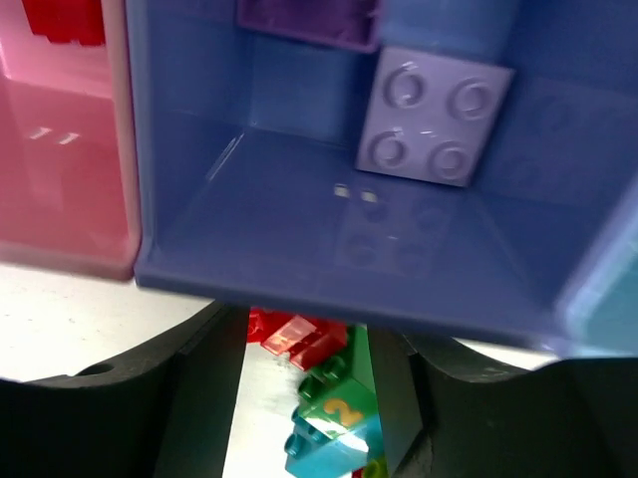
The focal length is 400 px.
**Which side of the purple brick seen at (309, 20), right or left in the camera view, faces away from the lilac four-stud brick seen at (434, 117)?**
left

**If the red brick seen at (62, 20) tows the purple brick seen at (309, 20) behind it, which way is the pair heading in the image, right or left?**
left

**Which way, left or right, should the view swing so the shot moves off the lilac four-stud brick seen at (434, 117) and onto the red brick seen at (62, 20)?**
left

